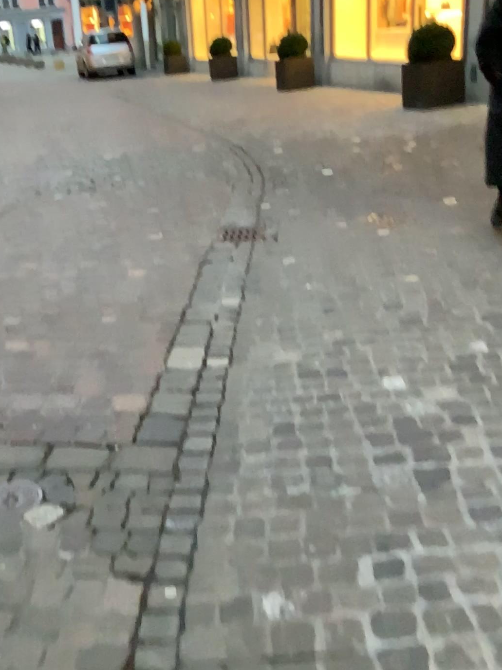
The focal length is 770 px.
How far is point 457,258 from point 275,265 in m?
0.95

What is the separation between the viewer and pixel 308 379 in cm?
285

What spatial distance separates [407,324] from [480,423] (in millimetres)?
876

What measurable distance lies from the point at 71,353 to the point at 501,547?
6.26 feet

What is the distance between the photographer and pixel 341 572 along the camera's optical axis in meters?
1.87

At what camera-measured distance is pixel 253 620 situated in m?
1.75

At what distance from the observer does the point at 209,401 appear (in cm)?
275

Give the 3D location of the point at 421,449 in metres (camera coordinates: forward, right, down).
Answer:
(2.35, 0.51, 0.34)

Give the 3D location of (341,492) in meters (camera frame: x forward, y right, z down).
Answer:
(2.18, 0.25, 0.44)

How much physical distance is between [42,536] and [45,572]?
154 millimetres

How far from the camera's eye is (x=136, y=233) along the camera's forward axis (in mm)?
4861

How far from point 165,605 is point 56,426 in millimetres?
980

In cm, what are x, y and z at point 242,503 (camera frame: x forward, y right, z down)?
(218, -2, 47)

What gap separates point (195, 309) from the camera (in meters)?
3.61

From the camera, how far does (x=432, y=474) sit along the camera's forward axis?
221cm

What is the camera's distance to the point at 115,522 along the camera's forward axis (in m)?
2.12

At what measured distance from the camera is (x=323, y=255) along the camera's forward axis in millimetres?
4241
